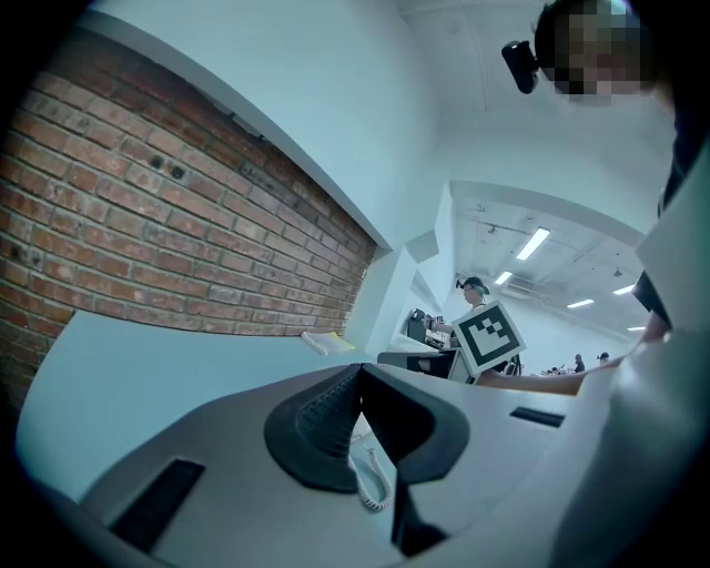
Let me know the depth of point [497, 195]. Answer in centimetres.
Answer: 101.9
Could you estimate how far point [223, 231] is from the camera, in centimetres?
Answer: 44.0
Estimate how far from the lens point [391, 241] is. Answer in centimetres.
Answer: 103.9
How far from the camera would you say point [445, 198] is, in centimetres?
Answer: 110.0
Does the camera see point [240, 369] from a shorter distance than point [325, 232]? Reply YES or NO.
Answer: YES
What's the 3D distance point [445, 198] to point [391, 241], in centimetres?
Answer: 58.1
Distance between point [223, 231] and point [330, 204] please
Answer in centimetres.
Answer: 47.9
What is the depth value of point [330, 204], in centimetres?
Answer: 75.6
